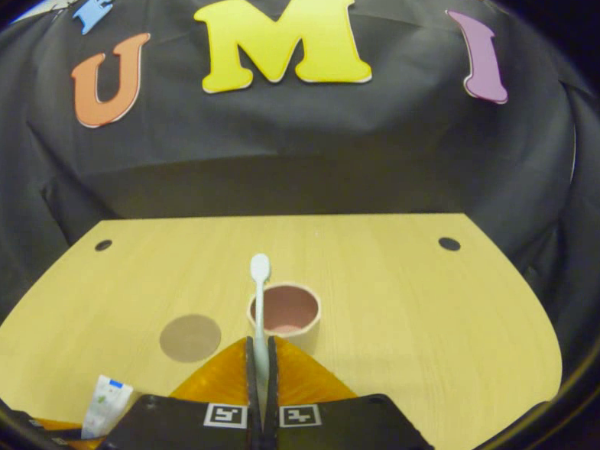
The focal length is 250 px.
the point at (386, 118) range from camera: 43 centimeters
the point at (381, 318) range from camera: 32 centimeters
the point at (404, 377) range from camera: 23 centimeters
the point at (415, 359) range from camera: 25 centimeters
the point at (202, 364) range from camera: 25 centimeters
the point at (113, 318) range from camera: 29 centimeters
